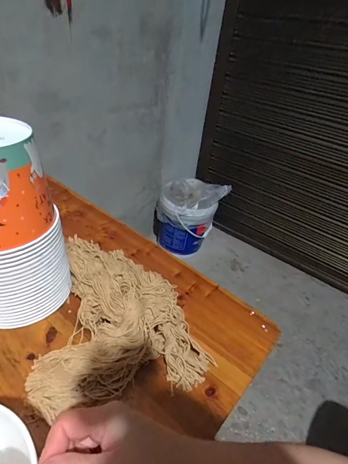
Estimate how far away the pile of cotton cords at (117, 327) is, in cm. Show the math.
Opposite edges: (33, 364), (216, 364)
Actual span ≈ 31.9 cm
Span in pixels = 216 - 33 = 183 px
Focal length ≈ 290 px
Distance = focal length × actual span / span in pixels = 290 × 31.9 / 183 = 50.6 cm
